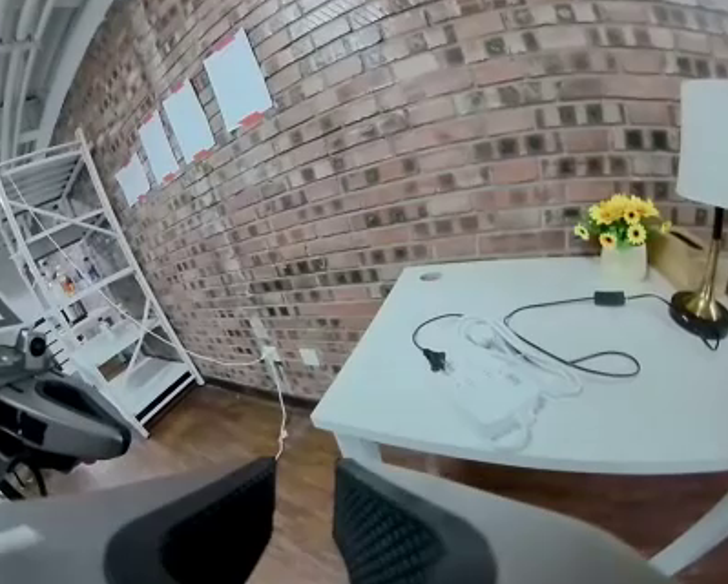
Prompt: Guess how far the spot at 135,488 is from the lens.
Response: Its depth is about 4.5 centimeters.

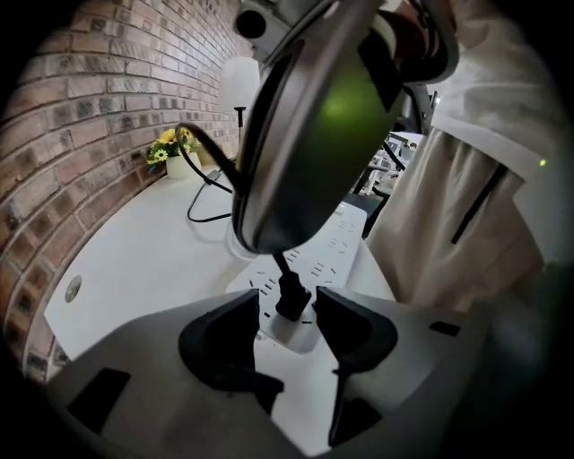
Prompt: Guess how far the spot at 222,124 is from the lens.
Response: Its depth is about 89.1 centimeters.

